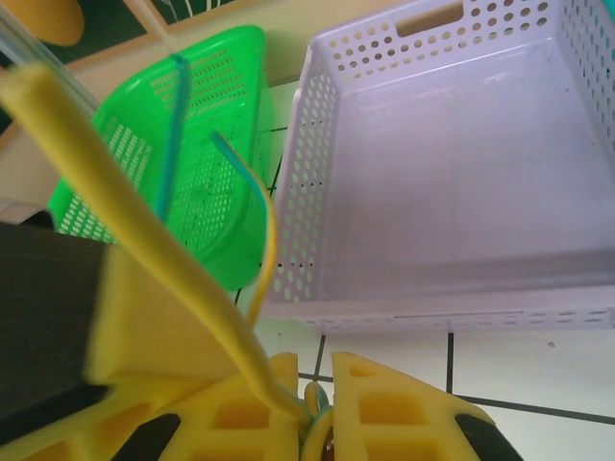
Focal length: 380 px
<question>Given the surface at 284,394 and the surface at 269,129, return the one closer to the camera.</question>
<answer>the surface at 284,394</answer>
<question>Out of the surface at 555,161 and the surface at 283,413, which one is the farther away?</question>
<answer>the surface at 555,161</answer>
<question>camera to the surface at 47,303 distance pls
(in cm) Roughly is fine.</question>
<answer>6 cm</answer>
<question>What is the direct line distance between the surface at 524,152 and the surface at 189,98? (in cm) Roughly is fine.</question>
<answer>45 cm</answer>
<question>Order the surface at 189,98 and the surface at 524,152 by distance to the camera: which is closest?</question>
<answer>the surface at 524,152</answer>
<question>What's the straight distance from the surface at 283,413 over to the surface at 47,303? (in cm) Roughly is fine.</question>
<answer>4 cm</answer>
